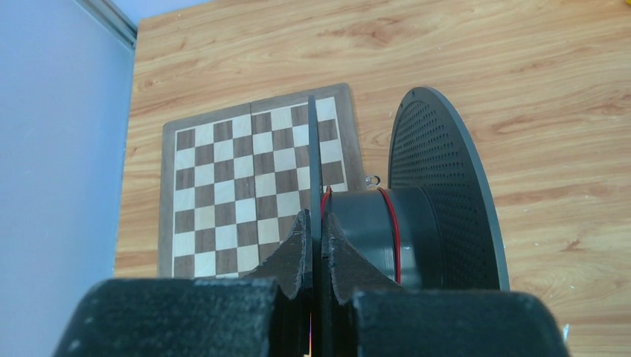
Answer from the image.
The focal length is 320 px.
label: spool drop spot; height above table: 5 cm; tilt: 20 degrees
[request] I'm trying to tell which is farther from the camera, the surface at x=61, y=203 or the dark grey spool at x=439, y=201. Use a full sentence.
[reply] Checking the surface at x=61, y=203 against the dark grey spool at x=439, y=201, the farther from the camera turns out to be the surface at x=61, y=203.
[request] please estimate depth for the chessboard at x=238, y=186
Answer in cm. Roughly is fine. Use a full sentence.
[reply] The camera depth at the chessboard at x=238, y=186 is 43cm.
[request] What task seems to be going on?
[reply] The gripper seems to be picking up or moving an object on a wooden surface.
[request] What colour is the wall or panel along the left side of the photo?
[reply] It is light blue.
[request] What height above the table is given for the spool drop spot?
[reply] 5 cm
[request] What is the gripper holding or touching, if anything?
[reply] A dark spool-like object
